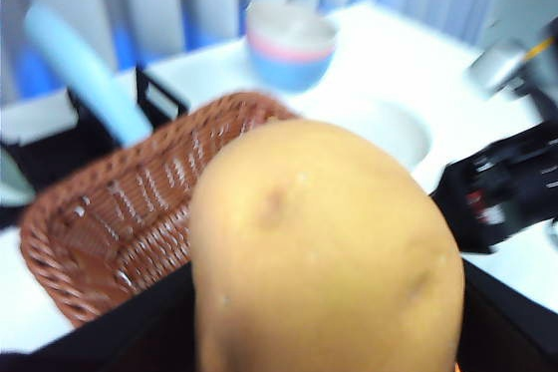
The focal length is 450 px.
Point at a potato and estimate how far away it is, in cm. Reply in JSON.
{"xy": [324, 271], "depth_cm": 7.6}
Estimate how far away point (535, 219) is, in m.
0.293
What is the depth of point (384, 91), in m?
0.792
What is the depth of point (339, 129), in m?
0.099
